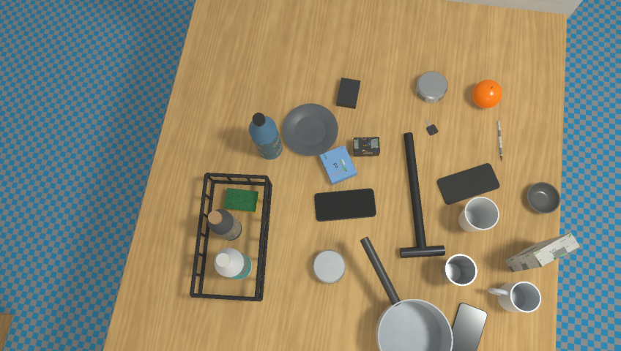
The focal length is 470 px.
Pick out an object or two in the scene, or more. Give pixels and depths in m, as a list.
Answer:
- sponge (242,200): 1.250 m
- mug (520,296): 1.179 m
- box (542,253): 1.033 m
- can (329,266): 1.189 m

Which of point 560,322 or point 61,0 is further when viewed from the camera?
point 61,0

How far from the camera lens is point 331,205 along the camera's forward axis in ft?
4.124

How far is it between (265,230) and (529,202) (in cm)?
68.8

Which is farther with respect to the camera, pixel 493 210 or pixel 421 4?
pixel 421 4

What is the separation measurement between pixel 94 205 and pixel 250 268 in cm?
130.3

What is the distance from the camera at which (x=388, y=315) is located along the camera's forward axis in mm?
1181

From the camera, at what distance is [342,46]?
1.390m

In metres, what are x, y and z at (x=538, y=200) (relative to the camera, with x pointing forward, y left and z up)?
(1.240, -0.598, -0.066)

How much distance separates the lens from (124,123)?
7.543 ft

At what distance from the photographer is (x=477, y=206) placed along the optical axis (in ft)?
3.939

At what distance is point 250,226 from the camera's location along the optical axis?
1261 millimetres

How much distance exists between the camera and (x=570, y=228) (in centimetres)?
207.0

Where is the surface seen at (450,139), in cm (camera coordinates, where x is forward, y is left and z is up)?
(129.9, -38.3, 10.0)

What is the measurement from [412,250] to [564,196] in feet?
4.146

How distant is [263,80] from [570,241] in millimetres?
889

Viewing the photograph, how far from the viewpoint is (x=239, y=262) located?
109.1 centimetres

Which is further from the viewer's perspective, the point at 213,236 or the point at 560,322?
the point at 560,322
